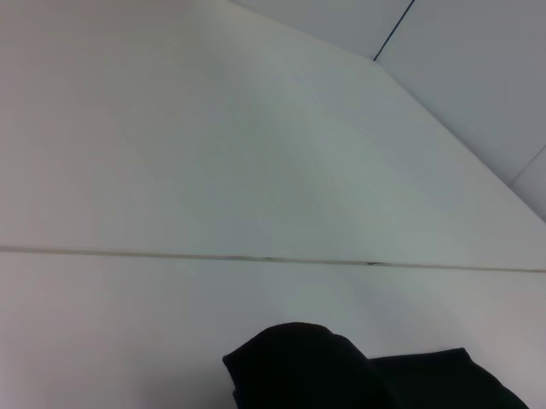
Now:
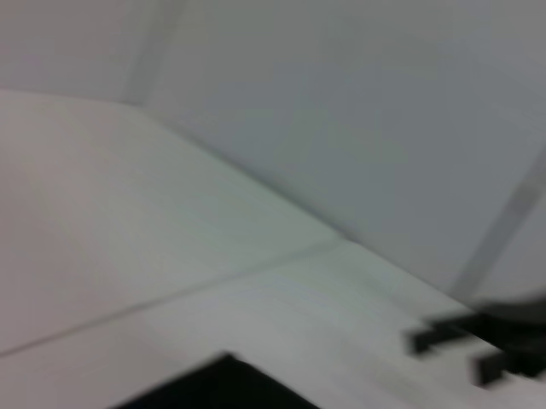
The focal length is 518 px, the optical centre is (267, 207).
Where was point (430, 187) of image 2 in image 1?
out of view
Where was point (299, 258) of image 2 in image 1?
[517, 262]
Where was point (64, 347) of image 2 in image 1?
[267, 265]
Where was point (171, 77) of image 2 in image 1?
[411, 32]
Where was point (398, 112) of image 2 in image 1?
out of view
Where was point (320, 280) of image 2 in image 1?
[539, 295]
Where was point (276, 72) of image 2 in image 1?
[542, 45]
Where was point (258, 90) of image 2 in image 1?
[512, 63]
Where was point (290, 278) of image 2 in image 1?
[505, 280]
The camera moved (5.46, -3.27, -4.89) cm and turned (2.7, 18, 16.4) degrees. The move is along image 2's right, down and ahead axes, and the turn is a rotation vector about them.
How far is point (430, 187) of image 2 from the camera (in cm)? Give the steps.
Same point in image 1: out of view, so can't triangulate
Depth ≈ 79.7 cm
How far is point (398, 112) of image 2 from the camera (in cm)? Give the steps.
Same point in image 1: out of view, so can't triangulate
Depth ≈ 81.3 cm
